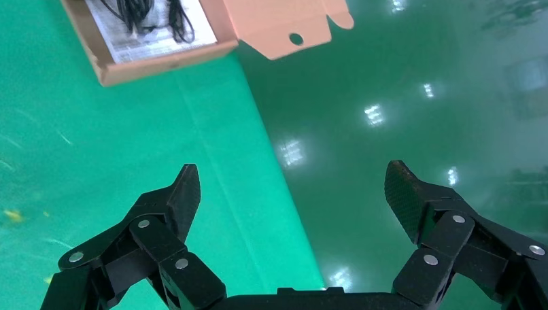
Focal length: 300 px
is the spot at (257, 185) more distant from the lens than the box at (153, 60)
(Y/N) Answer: Y
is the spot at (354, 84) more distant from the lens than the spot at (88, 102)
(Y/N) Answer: Y
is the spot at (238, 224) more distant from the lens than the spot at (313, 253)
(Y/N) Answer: N
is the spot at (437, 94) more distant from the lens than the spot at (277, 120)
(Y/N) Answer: Y
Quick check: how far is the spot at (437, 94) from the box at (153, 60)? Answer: 69.6 cm
